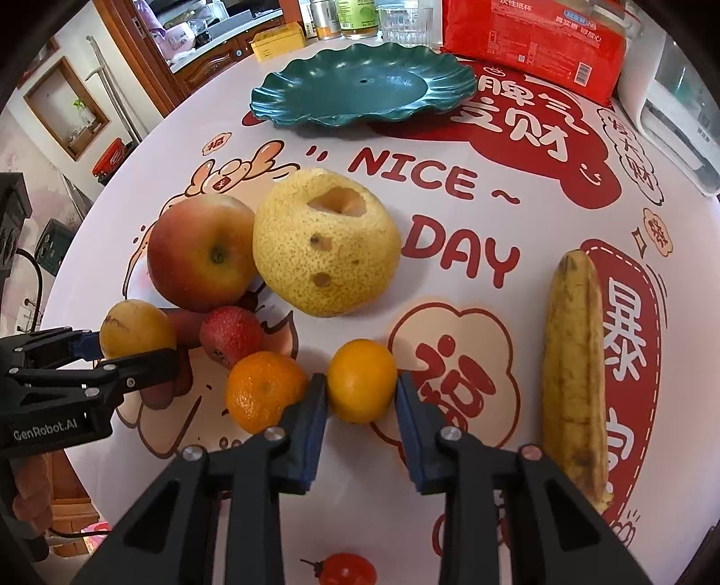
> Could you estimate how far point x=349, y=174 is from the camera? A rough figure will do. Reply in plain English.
It's roughly 18 centimeters from the lens.
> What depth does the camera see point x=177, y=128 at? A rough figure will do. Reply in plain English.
Estimated at 28 centimeters.
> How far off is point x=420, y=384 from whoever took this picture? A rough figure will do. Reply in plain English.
Somewhere near 13 centimeters.
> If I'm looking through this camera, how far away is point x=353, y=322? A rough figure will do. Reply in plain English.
14 centimeters or so.
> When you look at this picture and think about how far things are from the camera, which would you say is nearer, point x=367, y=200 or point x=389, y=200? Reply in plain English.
Point x=367, y=200 is closest.
